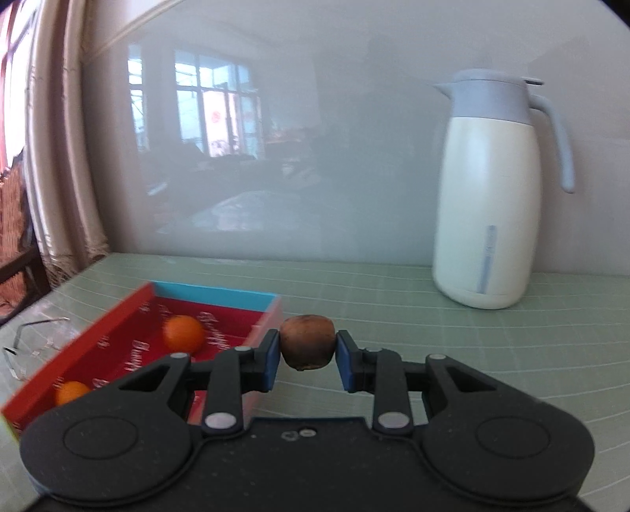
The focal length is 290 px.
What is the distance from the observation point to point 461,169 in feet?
0.858

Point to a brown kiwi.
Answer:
[308,342]

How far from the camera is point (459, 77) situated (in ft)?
0.748

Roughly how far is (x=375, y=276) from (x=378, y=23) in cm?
36.7

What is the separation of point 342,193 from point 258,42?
286 millimetres

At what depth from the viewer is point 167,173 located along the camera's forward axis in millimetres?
510

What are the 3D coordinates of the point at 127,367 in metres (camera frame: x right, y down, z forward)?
(-0.187, 0.102, 0.249)

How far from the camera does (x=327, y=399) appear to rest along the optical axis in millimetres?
216

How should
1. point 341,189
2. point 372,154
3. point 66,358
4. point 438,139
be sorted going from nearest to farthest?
1. point 66,358
2. point 438,139
3. point 372,154
4. point 341,189

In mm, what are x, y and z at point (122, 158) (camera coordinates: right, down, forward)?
(-421, -248, 533)

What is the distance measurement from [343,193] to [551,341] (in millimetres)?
342

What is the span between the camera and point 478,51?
26.8 centimetres

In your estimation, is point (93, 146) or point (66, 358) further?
point (93, 146)

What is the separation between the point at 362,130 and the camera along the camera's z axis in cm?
37.7

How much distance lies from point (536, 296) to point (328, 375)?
0.931 ft

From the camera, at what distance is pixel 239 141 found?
441 millimetres

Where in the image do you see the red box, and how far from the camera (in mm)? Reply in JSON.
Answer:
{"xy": [117, 310], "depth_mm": 255}

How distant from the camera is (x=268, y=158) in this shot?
0.439 meters

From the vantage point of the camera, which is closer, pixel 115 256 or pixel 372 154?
pixel 372 154
